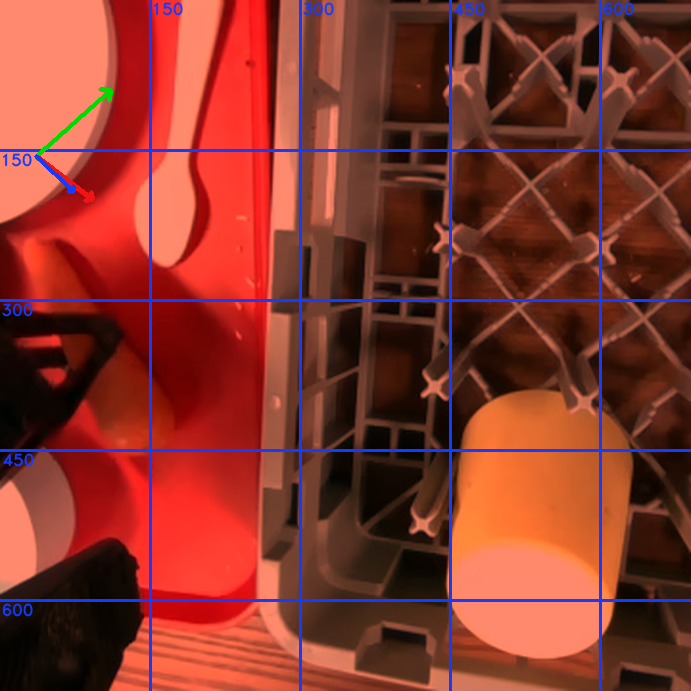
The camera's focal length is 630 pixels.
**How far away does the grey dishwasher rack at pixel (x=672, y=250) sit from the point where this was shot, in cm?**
28

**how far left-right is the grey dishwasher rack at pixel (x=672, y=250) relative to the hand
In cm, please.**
12 to the right

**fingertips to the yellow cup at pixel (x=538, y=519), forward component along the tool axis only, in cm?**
9

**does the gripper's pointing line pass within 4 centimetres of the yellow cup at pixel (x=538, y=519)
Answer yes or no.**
No

